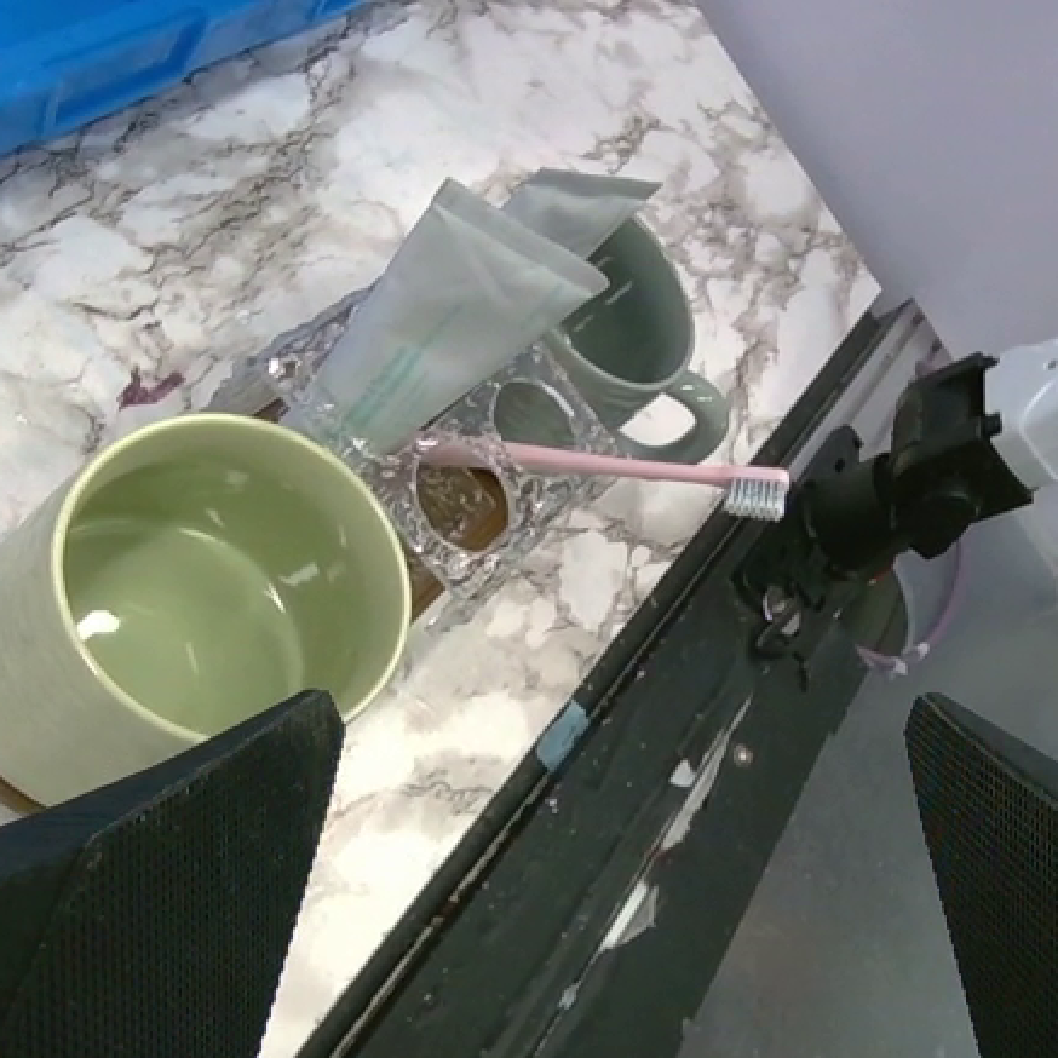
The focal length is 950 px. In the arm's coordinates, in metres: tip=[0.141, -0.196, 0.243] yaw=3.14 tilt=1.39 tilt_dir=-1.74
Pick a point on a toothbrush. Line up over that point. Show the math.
Toothbrush: at (756, 490)
Going straight down, the gripper lands at: (168, 886)
Offset right in the image ≈ 0.115 m
Offset up in the image ≈ 0.123 m
Image right, in the arm's axes = (cos(yaw), sin(yaw)) = (cos(3.14), sin(3.14)) = (-1.000, 0.002)
Image up, in the arm's axes = (-sin(yaw), cos(yaw)) = (-0.002, -1.000)
Move = offset right · image right + offset up · image up = 0.115 · (-1.000, 0.002) + 0.123 · (-0.002, -1.000) = (-0.115, -0.123) m
Target = tip + move = (0.141, -0.196) + (-0.115, -0.123) = (0.026, -0.319) m
Length of the move = √((-0.115)² + (-0.123)²) = 0.168 m
Lined up before the move (within 0.02 m)? 0.168 ≥ 0.02, so no
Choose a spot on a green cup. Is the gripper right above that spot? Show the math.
Green cup: at (211, 575)
Going straight down, the gripper lands at: (168, 886)
Offset right in the image ≈ -0.017 m, after correcting for the viewing angle (in raw pixels, the point is right of the landing spot)
Offset up in the image ≈ 0.094 m
Image right, in the arm's axes = (cos(yaw), sin(yaw)) = (cos(3.14), sin(3.14)) = (-1.000, 0.002)
Image up, in the arm's axes = (-sin(yaw), cos(yaw)) = (-0.002, -1.000)
Move = offset right · image right + offset up · image up = -0.017 · (-1.000, 0.002) + 0.094 · (-0.002, -1.000) = (0.017, -0.094) m
Target = tip + move = (0.141, -0.196) + (0.017, -0.094) = (0.158, -0.290) m
Length of the move = √(0.017² + (-0.094)²) = 0.096 m
Lined up (within 0.02 m)? 0.096 ≥ 0.02, so no
